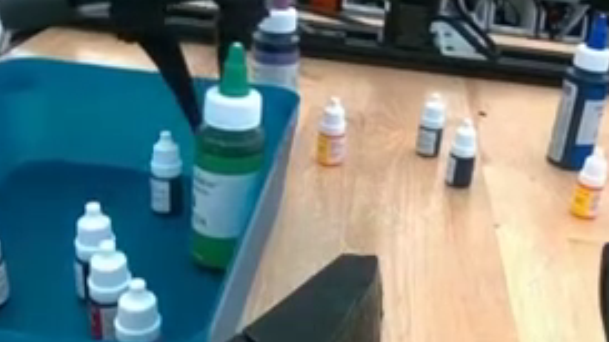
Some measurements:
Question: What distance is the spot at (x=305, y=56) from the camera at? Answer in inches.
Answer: About 28.8 inches.

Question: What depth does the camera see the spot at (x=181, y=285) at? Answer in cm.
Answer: The depth is 37.8 centimetres.

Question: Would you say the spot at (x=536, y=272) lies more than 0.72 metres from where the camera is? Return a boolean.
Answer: False

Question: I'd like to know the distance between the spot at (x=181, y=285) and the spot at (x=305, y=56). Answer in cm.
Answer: Estimated: 39.9 centimetres.

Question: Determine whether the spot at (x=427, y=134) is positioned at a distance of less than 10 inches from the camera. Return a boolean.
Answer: False

